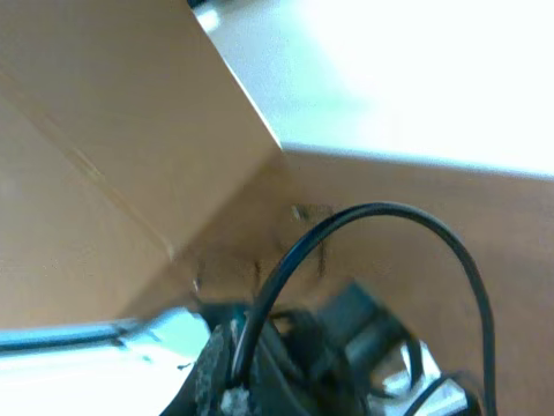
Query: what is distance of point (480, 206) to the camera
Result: Approx. 57.9 cm
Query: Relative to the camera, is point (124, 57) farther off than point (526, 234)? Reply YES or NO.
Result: YES
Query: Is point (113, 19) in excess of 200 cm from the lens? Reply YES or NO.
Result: NO
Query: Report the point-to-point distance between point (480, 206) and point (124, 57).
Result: Approx. 66.0 cm
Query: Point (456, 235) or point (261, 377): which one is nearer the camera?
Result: Point (261, 377)
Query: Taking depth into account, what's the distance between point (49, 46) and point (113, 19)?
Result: Approx. 12.9 cm
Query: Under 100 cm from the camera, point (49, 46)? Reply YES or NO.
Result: YES
